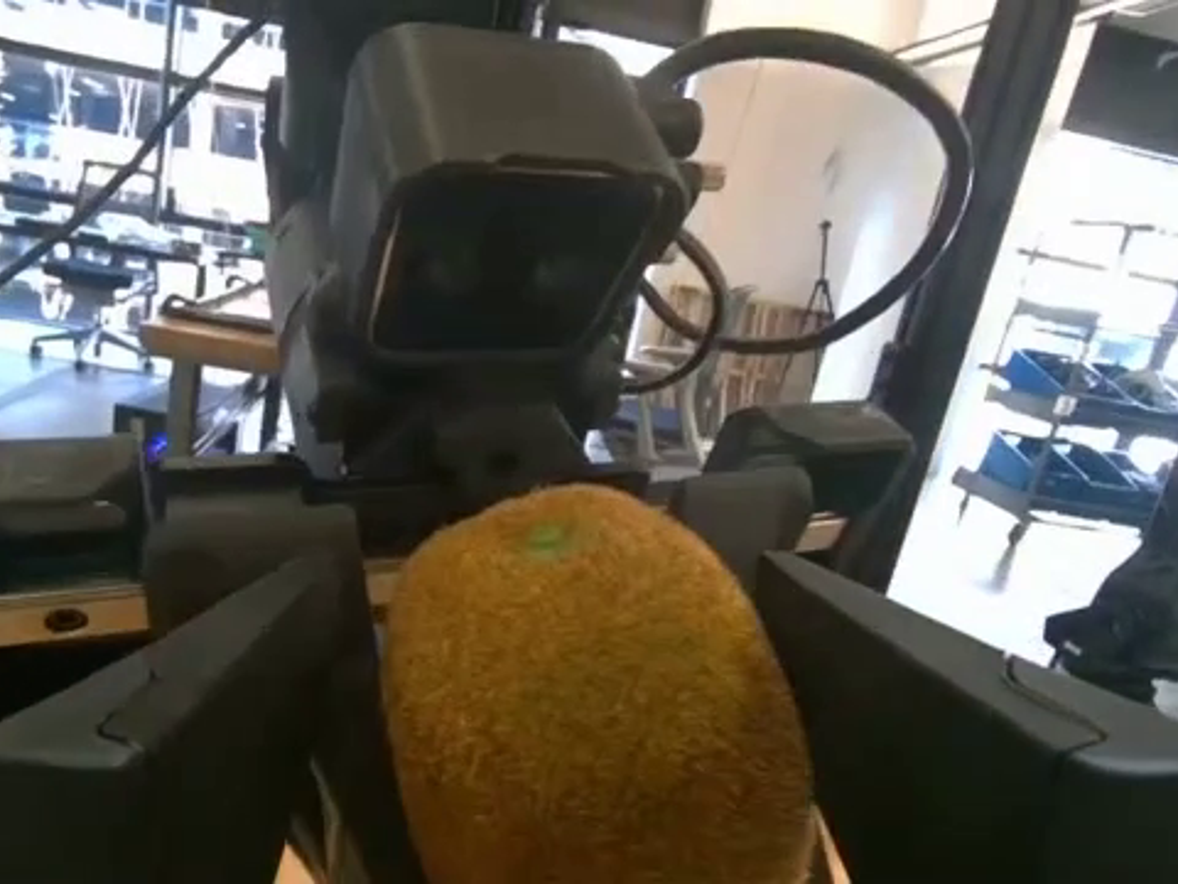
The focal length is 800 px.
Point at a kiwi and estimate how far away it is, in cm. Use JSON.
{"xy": [582, 701], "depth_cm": 8.0}
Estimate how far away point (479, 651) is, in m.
0.085
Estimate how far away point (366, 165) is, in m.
0.125
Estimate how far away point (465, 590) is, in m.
0.090
